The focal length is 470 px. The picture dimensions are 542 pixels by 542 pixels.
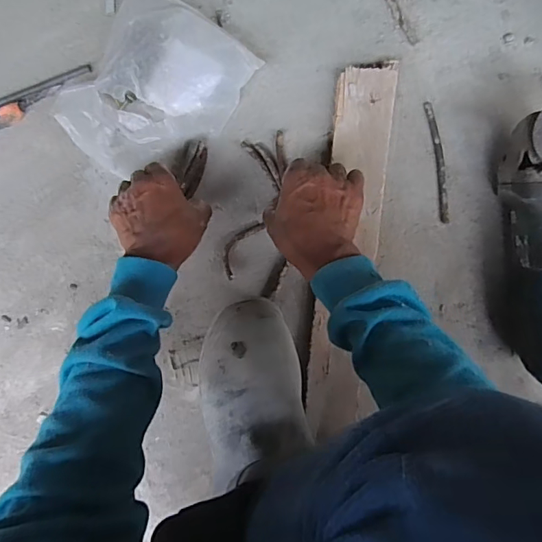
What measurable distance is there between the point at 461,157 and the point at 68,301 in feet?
1.527

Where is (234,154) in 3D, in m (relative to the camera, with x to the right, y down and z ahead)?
(-0.043, -0.132, 0.515)

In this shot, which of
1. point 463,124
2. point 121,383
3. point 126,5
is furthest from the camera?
point 463,124

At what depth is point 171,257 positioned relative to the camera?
0.415 meters

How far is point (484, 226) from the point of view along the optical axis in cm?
53.3

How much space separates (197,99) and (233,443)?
0.360 metres

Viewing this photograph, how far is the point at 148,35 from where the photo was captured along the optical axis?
468 millimetres

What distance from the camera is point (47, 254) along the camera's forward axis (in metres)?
0.521

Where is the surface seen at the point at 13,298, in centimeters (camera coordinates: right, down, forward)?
(-30.1, 3.1, 52.9)

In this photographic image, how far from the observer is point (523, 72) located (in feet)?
1.679

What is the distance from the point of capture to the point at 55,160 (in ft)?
1.673

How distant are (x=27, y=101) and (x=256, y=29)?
0.274m

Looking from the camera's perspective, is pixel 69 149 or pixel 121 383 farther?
pixel 69 149

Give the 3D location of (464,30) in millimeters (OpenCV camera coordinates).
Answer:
(207, -261, 503)

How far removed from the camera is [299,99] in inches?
20.05

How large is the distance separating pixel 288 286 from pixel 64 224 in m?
0.265

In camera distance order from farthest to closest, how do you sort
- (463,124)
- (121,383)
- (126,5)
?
(463,124) > (126,5) > (121,383)

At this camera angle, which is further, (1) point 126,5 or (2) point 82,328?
(1) point 126,5

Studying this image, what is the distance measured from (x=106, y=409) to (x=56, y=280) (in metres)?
0.230

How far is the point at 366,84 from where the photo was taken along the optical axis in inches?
19.43

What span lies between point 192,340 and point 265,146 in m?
0.233

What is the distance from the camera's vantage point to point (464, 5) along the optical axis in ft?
1.638
